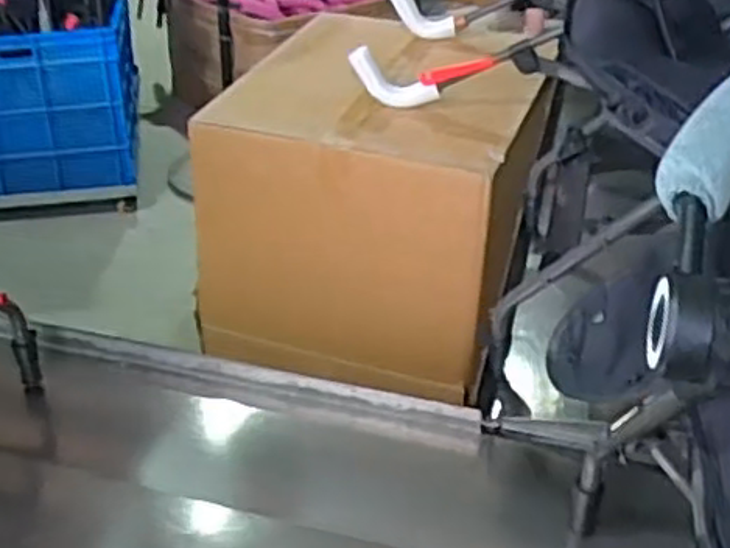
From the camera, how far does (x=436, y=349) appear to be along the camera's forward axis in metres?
1.791

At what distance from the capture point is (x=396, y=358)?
5.999 feet

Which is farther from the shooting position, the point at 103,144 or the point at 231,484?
the point at 103,144

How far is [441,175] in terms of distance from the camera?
1616 mm

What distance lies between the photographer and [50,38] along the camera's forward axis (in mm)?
2687

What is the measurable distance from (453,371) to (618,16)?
2.716 feet

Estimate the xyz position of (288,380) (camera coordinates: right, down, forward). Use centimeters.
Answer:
(-9.7, 13.4, 118.8)

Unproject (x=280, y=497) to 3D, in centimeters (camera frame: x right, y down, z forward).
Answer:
(-10.2, 26.7, 113.3)

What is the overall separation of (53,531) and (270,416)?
0.303m

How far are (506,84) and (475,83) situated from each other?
62 mm

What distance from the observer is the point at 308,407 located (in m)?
1.167

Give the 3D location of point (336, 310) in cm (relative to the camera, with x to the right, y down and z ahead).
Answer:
(-5.5, 7.0, 181.0)

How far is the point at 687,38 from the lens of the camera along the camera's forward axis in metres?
1.171

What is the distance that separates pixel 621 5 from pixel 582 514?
1.930 ft

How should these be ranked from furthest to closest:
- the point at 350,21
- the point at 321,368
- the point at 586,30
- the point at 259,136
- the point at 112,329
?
the point at 112,329 → the point at 350,21 → the point at 321,368 → the point at 259,136 → the point at 586,30

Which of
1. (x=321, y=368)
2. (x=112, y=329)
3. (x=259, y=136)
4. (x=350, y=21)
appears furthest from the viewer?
(x=112, y=329)

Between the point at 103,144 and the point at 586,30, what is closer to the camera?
the point at 586,30

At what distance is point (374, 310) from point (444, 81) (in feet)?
1.499

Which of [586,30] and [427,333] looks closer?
[586,30]

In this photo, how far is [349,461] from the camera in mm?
1150

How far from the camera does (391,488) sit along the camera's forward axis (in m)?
1.154

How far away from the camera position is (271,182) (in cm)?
169.2

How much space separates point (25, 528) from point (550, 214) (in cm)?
86.5
